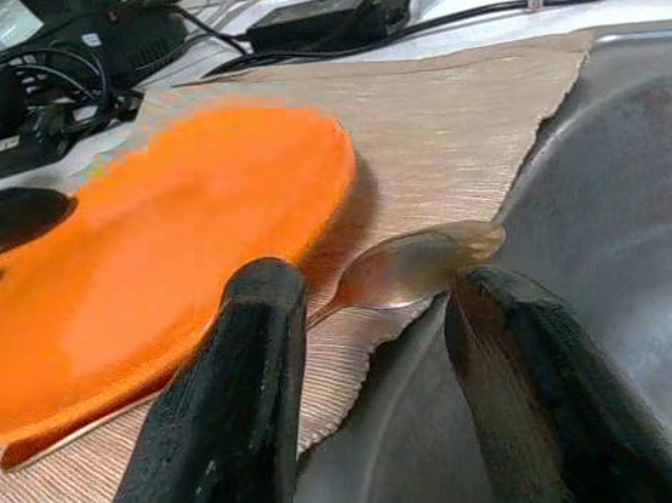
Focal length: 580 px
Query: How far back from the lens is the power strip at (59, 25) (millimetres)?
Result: About 588 millimetres.
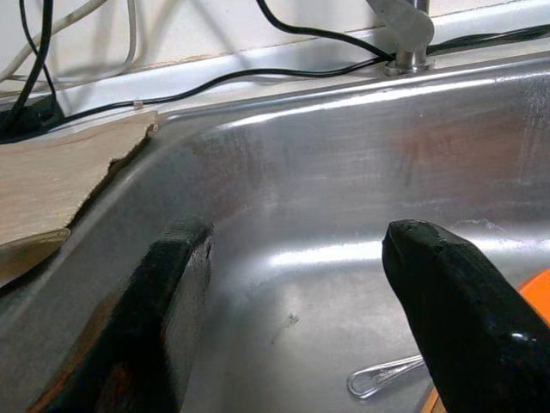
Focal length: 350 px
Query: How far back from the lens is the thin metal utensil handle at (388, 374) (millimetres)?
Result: About 280 millimetres.
